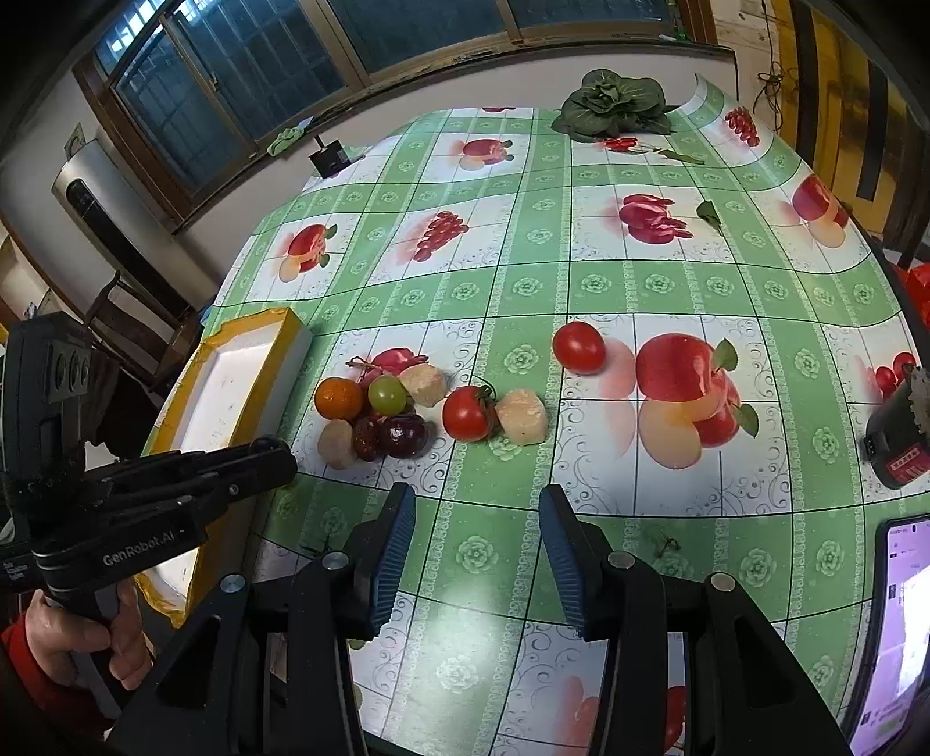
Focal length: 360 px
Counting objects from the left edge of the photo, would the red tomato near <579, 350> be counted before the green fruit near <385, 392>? no
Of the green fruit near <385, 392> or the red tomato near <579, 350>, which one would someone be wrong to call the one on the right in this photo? the green fruit
